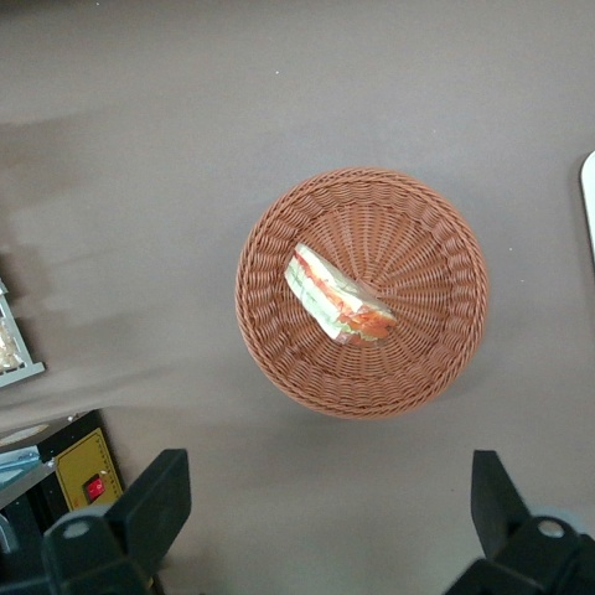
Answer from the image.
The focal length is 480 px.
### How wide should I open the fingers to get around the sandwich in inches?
approx. 2.3 in

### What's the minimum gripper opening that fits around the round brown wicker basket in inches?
approx. 11.4 in

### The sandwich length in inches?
approx. 5.6 in

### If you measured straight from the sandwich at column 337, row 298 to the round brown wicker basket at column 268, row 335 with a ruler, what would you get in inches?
approx. 5.3 in

